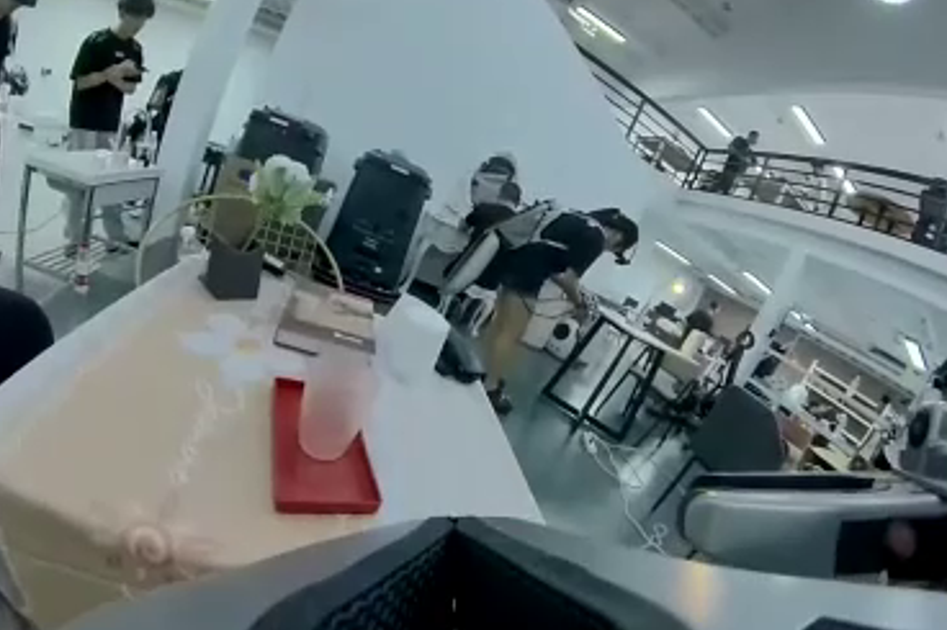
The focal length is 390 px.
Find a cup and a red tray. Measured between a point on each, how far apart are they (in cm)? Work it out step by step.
Cup: pixel (338, 387), depth ≈ 38.6 cm
Red tray: pixel (304, 482), depth ≈ 35.9 cm
Gap in the image plane ≈ 9.8 cm
Depth gap = 38.6 − 35.9 = 2.7 cm
Distance = √(gap in the image plane² + depth gap²) = √(9.8² + 2.7²) = 10.2 cm
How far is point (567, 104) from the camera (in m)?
3.438
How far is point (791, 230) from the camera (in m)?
3.675
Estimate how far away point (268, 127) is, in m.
2.313
